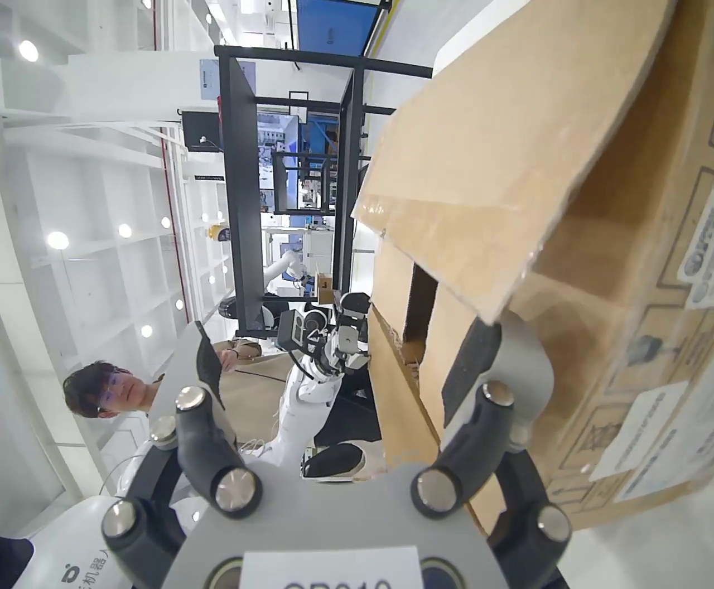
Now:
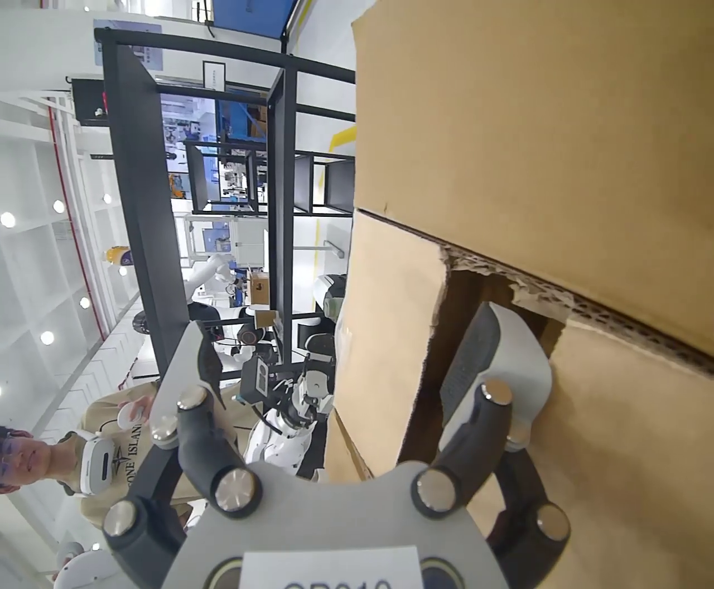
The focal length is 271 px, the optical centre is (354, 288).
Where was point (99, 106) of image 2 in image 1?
[203, 133]
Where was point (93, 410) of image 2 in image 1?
hidden
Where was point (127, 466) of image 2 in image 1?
hidden
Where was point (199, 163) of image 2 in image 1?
[283, 173]
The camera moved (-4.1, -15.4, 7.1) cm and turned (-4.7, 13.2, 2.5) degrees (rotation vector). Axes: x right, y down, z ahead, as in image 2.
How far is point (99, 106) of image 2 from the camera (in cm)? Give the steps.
Same point in image 1: (203, 133)
Lens distortion: too large to triangulate
Estimated depth ≈ 265.9 cm
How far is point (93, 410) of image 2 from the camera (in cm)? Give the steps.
Same point in image 1: hidden, so can't triangulate
Estimated depth ≈ 74.7 cm
